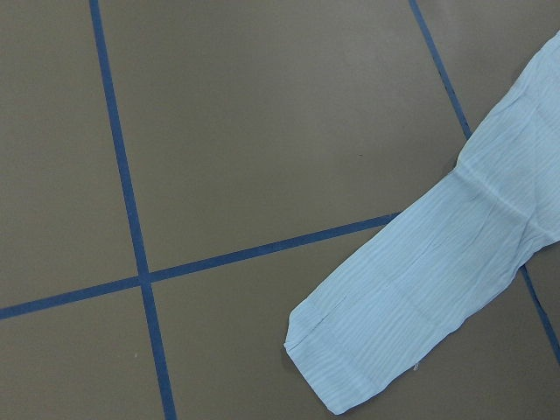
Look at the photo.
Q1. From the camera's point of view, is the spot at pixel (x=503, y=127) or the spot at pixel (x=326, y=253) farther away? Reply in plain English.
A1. The spot at pixel (x=503, y=127), it's more distant.

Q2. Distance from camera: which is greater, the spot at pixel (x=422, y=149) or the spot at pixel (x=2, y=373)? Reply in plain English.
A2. The spot at pixel (x=422, y=149), it's more distant.

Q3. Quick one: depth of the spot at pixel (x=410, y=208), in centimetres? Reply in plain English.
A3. Somewhere near 46.0 centimeters.

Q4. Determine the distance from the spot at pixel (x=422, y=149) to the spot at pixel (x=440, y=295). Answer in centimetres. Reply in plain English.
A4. Looks like 17.2 centimeters.

